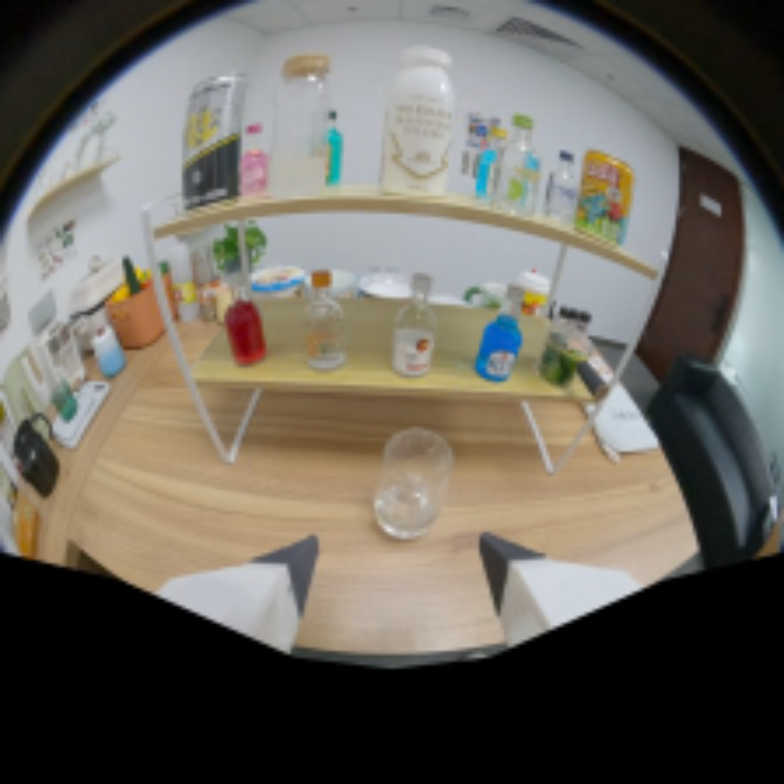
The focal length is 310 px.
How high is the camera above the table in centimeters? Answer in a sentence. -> The camera is at 35 centimeters.
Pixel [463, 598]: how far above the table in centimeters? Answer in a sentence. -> It's 0 centimeters up.
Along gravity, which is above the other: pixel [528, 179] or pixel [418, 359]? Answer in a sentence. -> Pixel [528, 179] is higher.
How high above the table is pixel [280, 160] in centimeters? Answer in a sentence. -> Its height is 36 centimeters.
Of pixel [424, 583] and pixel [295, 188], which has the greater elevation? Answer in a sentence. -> It's pixel [295, 188].
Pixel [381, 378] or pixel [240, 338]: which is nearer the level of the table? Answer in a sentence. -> Pixel [381, 378] is lower.
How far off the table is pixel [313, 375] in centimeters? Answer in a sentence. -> It's 16 centimeters up.
